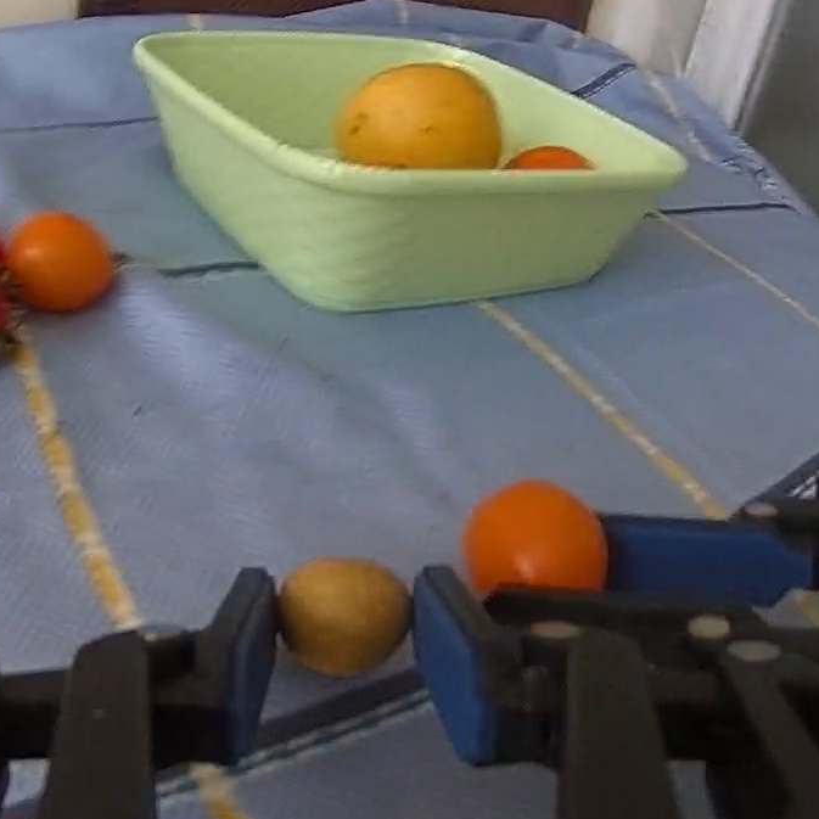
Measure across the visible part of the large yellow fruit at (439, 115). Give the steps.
True size: about 5.7 cm
Edges: (340, 115), (498, 115)
Size in pixels = 498 - 340 = 158 px
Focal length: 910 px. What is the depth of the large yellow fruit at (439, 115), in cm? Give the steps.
Distance from the camera = focal length * true size / size in pixels = 910 * 5.7 / 158 = 32.8 cm
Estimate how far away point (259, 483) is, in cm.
20.9
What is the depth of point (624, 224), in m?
0.311
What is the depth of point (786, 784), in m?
0.065
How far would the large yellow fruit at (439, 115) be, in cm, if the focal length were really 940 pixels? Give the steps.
Distance from the camera = focal length * true size / size in pixels = 940 * 5.7 / 158 = 33.9 cm
